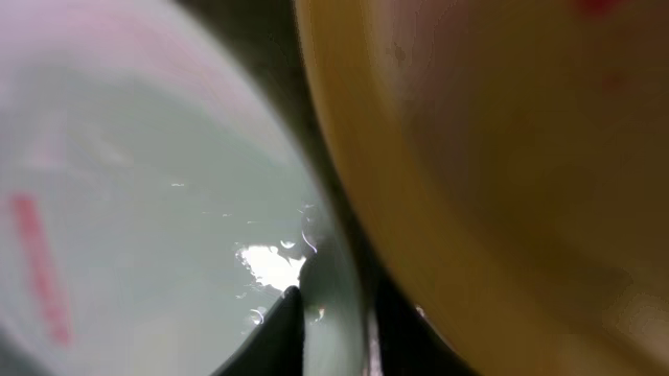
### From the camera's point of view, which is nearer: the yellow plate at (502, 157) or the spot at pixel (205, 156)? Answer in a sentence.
In the depth comparison of the yellow plate at (502, 157) and the spot at pixel (205, 156), the closer one is the yellow plate at (502, 157).

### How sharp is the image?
Most of it is blurry, with crisper detail around the bright reflections on the pale surface.

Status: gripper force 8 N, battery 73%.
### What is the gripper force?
8 N

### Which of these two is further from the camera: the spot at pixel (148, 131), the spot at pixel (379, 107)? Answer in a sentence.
Of the spot at pixel (148, 131) and the spot at pixel (379, 107), the more remote from the camera is the spot at pixel (148, 131).

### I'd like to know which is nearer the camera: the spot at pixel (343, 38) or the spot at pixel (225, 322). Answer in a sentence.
Looking at the spot at pixel (343, 38) and the spot at pixel (225, 322), what sits nearer the lens is the spot at pixel (343, 38).

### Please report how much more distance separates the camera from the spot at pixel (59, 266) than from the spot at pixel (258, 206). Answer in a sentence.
The difference in camera distance, the spot at pixel (59, 266) minus the spot at pixel (258, 206), is 0.032 m.

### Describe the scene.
A pale, glossy round object that looks like a plate or bowl fills the left side, with a red mark and a bright reflection on it. A yellow-brown round object with a raised rim is on the right. Dark gripper tips show at the bottom edge, near where the two objects meet.

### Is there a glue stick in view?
No, none is visible.

